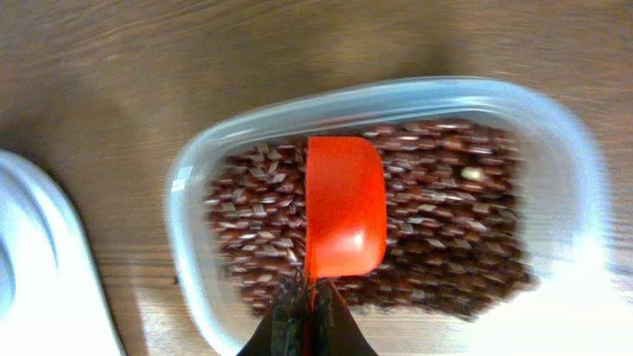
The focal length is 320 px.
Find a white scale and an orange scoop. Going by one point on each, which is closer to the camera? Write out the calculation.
White scale: pixel (55, 321), depth ≈ 25.1 cm
Orange scoop: pixel (346, 199), depth ≈ 10.6 cm
Compare the depths: 10.6 < 25.1
Answer: orange scoop
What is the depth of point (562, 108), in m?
0.159
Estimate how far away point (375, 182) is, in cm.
11.0
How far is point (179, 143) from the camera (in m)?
0.219
